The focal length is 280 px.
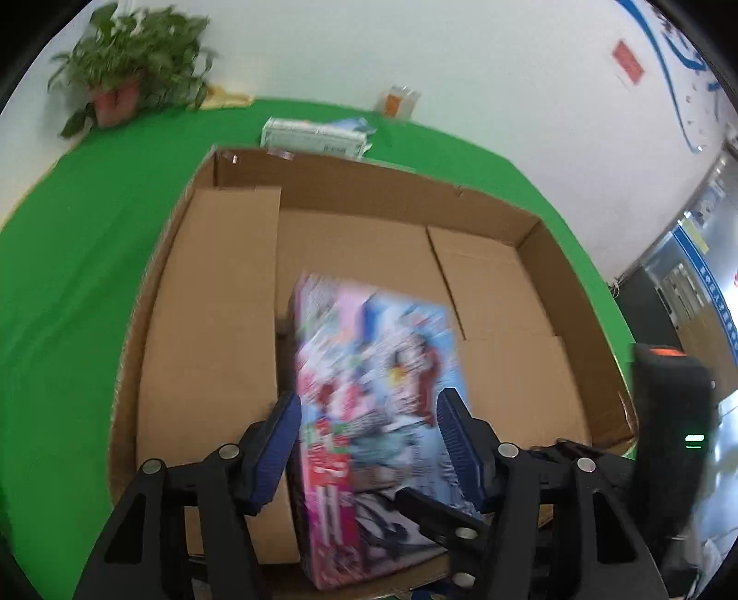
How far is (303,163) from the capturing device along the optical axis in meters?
0.244

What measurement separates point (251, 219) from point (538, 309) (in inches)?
14.21

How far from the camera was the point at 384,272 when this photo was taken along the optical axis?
11.35 inches

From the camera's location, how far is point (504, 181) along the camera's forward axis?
0.641 metres

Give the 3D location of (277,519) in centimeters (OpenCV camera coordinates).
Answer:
(-4.1, 8.9, 9.8)

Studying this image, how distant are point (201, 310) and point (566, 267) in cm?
41.7

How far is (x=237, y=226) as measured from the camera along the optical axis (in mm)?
179

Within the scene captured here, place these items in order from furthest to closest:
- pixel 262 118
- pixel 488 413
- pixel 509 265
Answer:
pixel 262 118, pixel 509 265, pixel 488 413

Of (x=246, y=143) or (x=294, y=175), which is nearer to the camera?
(x=294, y=175)

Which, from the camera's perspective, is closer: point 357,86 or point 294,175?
point 294,175

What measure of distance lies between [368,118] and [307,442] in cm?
76.5

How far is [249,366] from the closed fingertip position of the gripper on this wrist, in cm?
6.3

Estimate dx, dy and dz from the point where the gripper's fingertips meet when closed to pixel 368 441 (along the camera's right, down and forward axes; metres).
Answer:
(-0.001, 0.032, 0.015)

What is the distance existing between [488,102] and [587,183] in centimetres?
71.8

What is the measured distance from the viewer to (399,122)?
0.658 meters

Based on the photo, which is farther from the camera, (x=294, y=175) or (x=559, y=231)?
(x=559, y=231)

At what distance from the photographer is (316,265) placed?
266mm

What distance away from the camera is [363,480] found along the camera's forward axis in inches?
5.22

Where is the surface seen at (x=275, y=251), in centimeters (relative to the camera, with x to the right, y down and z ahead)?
(-6.4, -4.5, 17.8)

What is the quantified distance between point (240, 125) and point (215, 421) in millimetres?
582

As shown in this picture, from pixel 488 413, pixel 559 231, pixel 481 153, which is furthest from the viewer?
pixel 481 153

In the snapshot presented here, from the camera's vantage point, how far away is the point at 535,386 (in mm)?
268

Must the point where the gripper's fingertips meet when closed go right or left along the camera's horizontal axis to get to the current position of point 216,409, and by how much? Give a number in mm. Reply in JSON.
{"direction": "left", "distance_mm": 74}

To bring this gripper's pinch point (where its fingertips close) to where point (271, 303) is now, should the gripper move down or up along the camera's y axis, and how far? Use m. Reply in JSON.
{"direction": "up", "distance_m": 0.044}

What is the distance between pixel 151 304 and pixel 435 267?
281mm

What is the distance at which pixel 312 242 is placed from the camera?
0.279 m

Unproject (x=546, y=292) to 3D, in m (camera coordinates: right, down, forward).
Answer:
(0.255, -0.039, 0.355)
